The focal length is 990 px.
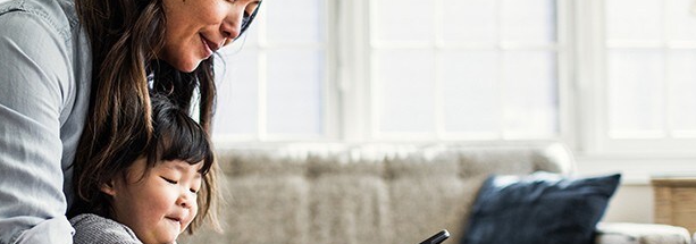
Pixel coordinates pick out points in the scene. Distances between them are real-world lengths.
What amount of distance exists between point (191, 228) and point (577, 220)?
1.39m

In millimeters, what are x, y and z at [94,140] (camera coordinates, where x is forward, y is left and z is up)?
(1260, 327, -23)

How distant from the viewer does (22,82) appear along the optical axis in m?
1.07

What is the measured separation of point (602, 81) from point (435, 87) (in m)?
0.64

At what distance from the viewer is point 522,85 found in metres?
3.78

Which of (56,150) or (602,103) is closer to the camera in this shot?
(56,150)

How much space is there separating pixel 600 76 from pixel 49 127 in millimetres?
2991

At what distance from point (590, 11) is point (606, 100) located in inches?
13.4

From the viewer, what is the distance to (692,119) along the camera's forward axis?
12.7 ft

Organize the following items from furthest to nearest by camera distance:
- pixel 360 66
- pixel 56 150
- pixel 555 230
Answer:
pixel 360 66
pixel 555 230
pixel 56 150

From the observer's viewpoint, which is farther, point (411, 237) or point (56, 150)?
point (411, 237)

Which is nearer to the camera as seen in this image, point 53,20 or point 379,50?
point 53,20

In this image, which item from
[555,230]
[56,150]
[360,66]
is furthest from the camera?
[360,66]

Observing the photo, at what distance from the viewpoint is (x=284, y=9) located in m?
3.69

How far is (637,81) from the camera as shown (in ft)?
12.6

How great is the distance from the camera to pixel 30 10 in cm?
116

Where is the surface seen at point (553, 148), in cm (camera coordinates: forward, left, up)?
(322, -66, -8)

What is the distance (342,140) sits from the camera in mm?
3655

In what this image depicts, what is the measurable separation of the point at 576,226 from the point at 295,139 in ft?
4.15

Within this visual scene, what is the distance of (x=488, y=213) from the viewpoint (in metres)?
2.90

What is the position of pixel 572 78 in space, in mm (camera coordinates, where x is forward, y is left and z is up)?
(3770, -850, 163)

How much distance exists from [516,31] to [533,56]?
0.12 m

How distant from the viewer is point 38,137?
1.05 meters
